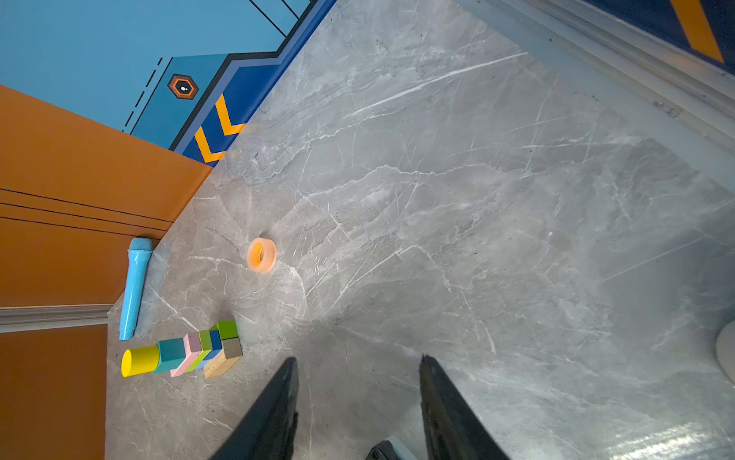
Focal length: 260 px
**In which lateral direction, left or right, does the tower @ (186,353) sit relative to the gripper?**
left

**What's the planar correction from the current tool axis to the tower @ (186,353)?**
left: 242 millimeters, down: 231 millimeters

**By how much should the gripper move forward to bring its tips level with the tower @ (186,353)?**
about 189 millimeters

